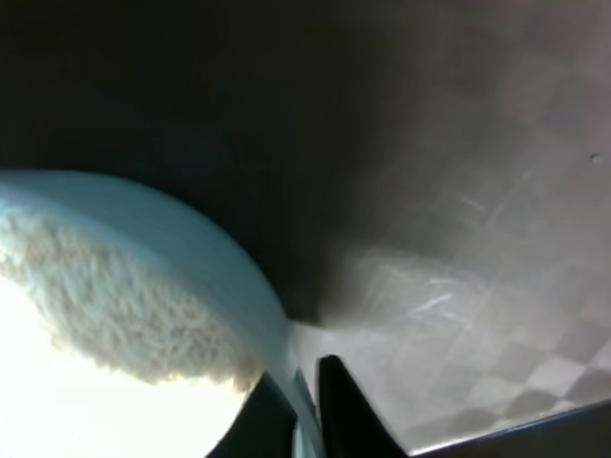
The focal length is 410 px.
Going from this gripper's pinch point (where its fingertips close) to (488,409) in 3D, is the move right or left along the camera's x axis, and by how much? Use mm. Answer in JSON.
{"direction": "right", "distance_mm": 54}

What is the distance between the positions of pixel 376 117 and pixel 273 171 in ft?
0.083

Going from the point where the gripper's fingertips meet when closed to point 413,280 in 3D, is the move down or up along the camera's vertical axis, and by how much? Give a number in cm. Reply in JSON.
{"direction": "up", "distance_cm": 2.1}

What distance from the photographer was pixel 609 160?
92 millimetres

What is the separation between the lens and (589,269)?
10.2 centimetres

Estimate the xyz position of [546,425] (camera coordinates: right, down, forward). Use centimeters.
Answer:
(7.0, 5.7, 11.9)

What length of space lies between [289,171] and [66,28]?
0.054 m

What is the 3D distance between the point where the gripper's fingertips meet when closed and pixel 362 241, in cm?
3.5

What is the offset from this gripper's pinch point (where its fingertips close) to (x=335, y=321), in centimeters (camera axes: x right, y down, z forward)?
(1.0, -1.0, 1.3)

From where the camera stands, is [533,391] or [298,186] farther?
[533,391]

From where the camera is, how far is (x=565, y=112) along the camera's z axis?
0.088 m

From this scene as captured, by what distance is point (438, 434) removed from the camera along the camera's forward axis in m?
0.123

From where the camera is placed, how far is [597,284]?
0.338 feet

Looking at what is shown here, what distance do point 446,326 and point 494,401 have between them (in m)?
0.031

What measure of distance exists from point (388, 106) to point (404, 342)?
6.2 centimetres

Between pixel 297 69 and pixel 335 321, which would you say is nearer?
pixel 297 69

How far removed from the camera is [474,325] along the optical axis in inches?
4.26

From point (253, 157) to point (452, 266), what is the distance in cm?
5.5

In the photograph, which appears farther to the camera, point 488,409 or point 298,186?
point 488,409

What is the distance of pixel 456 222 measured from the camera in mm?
98

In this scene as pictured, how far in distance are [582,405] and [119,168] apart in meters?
0.140

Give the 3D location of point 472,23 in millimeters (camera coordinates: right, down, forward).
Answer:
(33, -41, 82)

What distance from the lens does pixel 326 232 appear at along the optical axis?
3.90 inches

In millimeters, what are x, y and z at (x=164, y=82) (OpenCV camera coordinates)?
(-30, -31, 87)

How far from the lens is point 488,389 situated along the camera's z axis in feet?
0.381
